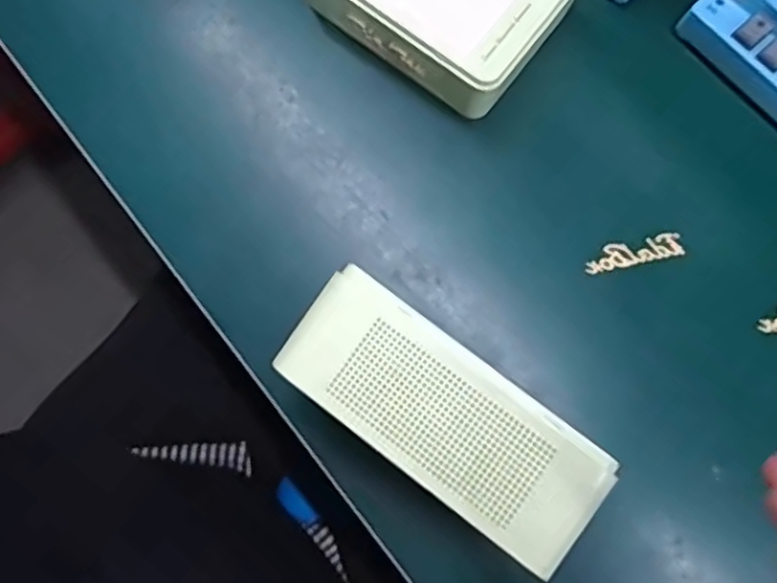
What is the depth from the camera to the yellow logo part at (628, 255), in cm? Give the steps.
Edges: (584, 265), (684, 246)
True size parallel to the image plane ≈ 5.7 cm
Apparent size = √((684 - 584)² + (265 - 246)²) = 102 px
Focal length ≈ 680 px
Depth = focal length · true size / apparent size = 680 · 5.7 / 102 = 38.0 cm
